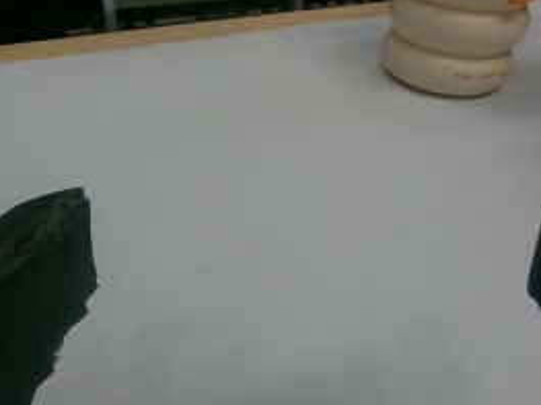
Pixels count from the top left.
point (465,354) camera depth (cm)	17.6
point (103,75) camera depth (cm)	34.6
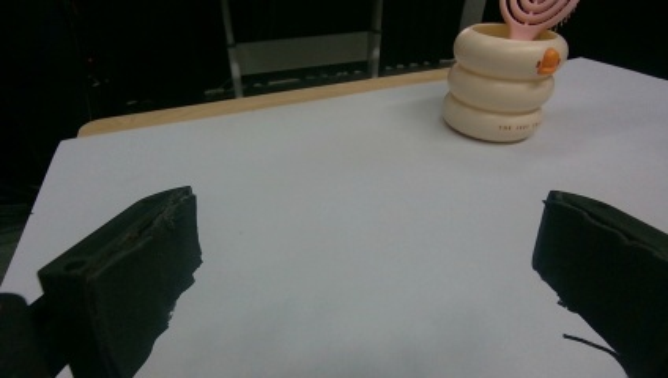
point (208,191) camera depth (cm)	28.4
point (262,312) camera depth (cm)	19.2
